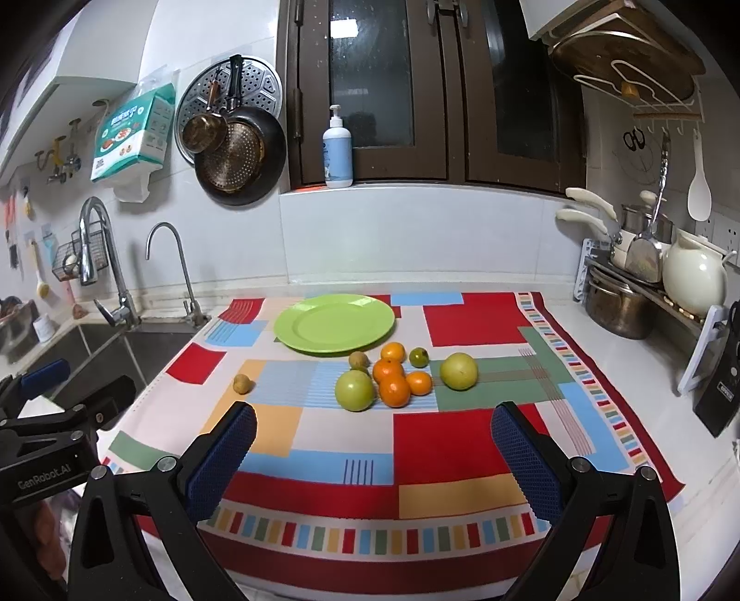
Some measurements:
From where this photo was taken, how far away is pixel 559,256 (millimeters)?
The depth of pixel 559,256 is 578 millimeters.

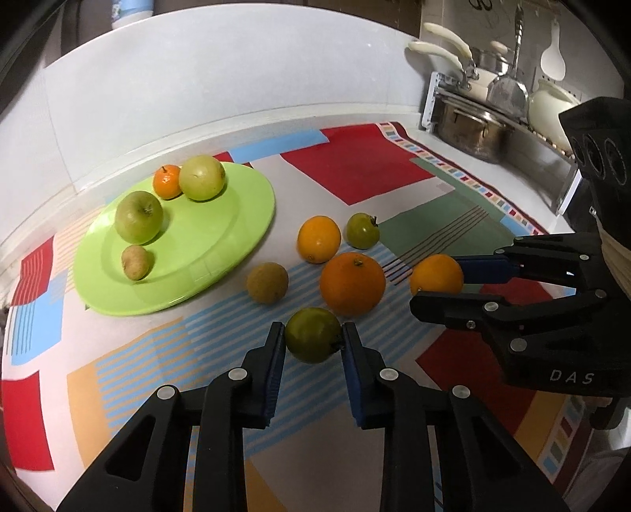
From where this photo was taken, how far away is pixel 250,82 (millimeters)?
The depth of pixel 250,82 is 262 millimeters.

